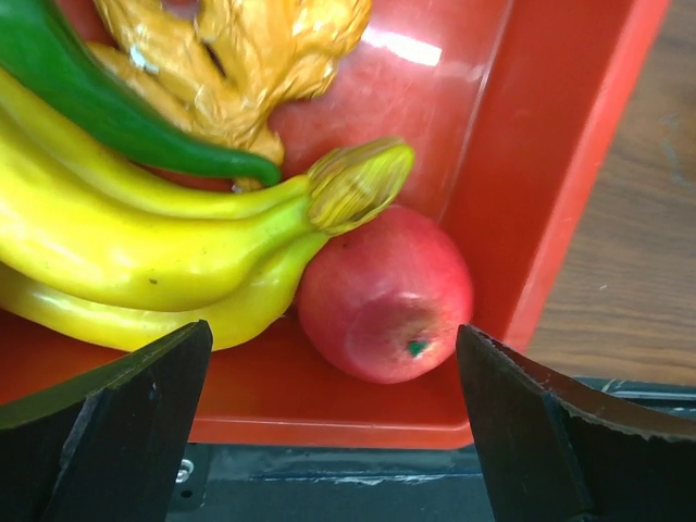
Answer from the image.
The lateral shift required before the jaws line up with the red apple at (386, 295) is 0.8 inches right.
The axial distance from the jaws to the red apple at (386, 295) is 0.7 inches.
